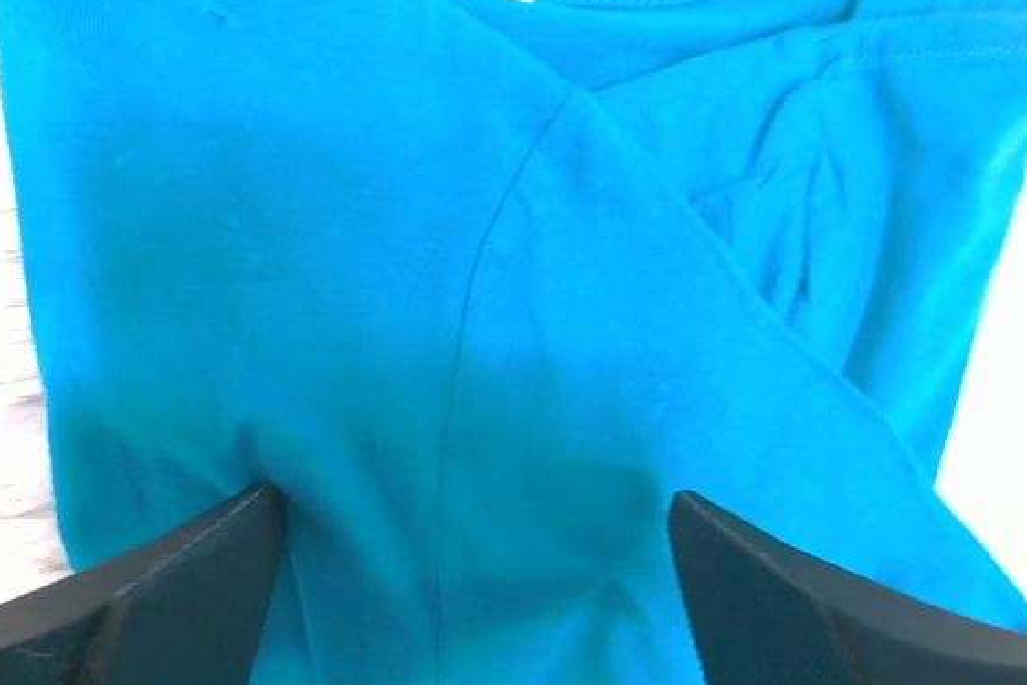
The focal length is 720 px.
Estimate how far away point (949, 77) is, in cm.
14.7
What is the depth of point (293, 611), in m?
0.154
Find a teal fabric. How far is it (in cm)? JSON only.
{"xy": [481, 273], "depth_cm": 14.3}
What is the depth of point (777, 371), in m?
0.156
